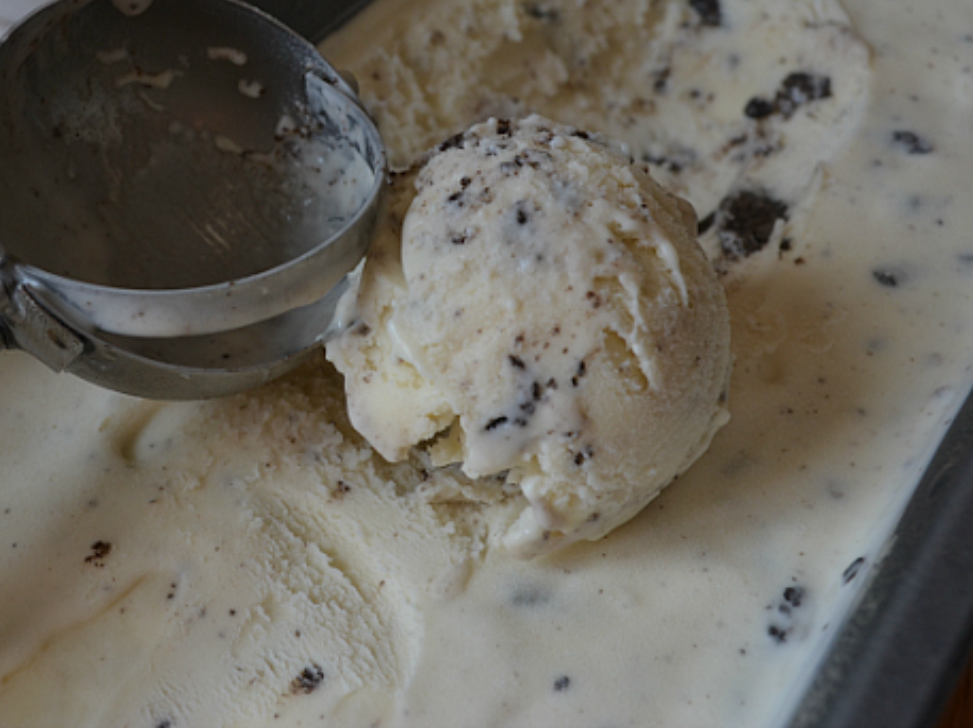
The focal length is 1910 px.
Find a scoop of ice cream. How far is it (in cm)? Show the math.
Pixel: (539, 328)
Edge pixels: (441, 145), (637, 511)
Size in the image = sqrt((637 - 441)**2 + (511 - 145)**2) = 415 px
Actual size ~ 5.8 cm
Depth = focal length * actual size / size in the image = 1910 * 5.8 / 415 = 26.7 cm
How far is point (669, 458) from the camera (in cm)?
26.7
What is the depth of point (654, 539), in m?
0.272
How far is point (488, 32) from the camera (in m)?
0.341
